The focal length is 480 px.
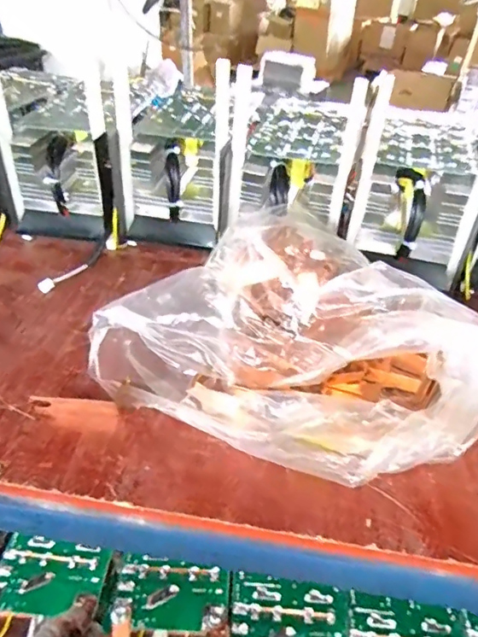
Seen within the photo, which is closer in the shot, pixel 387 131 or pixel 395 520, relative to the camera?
pixel 395 520

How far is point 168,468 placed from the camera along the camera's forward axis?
0.368 metres

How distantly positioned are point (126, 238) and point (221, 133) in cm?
18.2

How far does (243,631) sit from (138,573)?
135mm

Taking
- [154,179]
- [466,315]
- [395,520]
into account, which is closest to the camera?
[395,520]

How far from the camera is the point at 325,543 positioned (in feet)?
1.069

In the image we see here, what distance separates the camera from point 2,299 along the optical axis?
0.523 meters

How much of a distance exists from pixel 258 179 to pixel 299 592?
0.463 m

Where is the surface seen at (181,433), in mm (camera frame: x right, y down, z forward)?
(-47, 94, 393)

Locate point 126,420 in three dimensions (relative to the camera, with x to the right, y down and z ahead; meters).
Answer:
(-0.094, 0.085, 0.402)

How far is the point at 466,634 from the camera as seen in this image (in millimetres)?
516

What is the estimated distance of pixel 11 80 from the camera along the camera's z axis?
716 mm

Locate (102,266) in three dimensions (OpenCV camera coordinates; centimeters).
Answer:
(-16.1, -6.1, 56.5)

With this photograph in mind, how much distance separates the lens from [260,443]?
1.171 feet

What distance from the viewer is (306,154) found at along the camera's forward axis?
1.706 feet

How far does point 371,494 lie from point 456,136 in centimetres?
45.9

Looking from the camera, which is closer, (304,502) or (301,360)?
(304,502)

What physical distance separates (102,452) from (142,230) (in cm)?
31.3

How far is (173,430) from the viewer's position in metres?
0.396

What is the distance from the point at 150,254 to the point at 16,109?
27.9cm

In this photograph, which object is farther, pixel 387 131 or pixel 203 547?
pixel 387 131

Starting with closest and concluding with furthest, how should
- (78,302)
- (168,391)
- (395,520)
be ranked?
(395,520), (168,391), (78,302)

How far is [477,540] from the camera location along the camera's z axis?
32.7 cm
